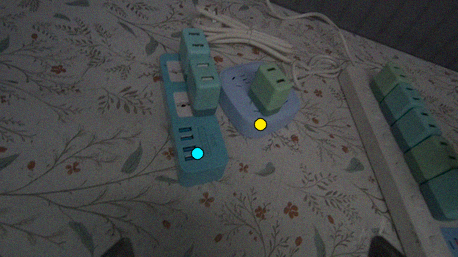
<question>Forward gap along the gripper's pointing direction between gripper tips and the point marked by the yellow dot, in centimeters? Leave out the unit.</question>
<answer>18.7</answer>
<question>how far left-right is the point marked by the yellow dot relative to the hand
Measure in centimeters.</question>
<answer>1.4 right</answer>
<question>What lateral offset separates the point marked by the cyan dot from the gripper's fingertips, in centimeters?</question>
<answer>5.0 left</answer>
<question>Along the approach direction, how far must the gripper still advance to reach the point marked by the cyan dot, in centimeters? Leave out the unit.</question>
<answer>13.5</answer>
